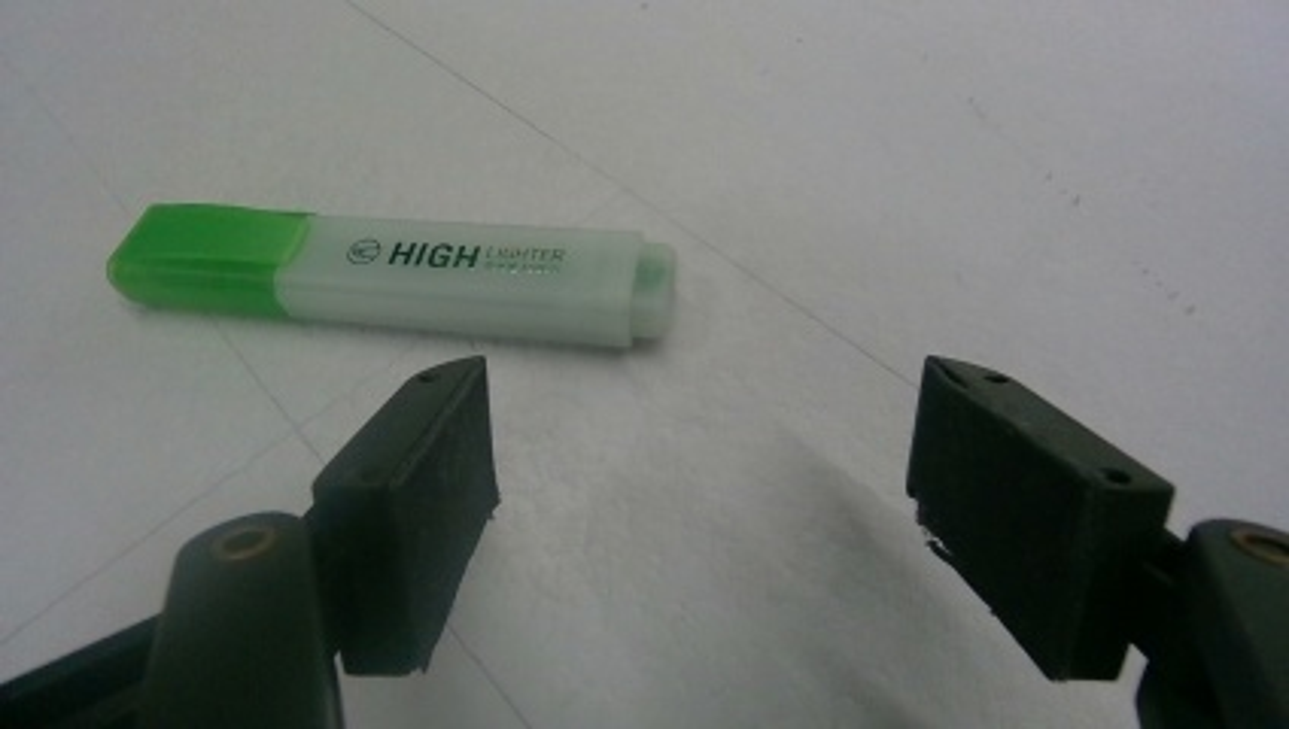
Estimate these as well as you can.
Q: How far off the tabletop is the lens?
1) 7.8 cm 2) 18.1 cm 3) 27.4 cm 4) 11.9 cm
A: 4
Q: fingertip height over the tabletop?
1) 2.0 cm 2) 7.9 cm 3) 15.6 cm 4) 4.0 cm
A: 1
